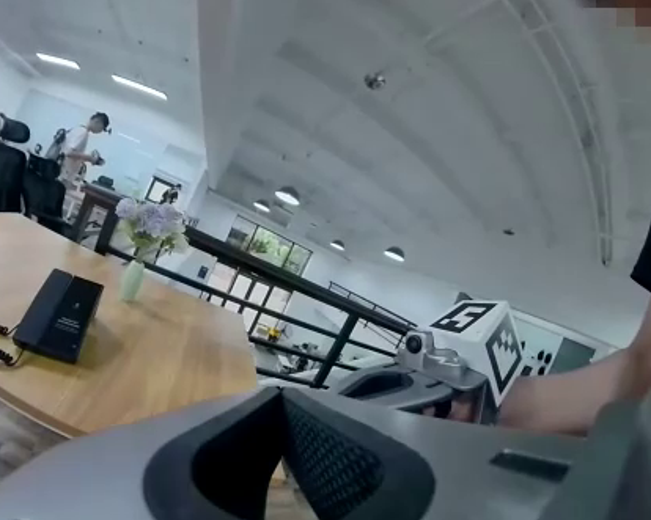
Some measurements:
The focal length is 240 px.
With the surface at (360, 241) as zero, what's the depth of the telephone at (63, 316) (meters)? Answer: -6.25
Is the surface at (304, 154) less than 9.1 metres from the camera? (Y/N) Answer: Y
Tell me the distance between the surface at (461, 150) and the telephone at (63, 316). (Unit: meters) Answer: 4.27
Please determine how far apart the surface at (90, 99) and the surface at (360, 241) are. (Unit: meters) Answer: 7.12
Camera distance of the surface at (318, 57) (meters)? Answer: 2.60
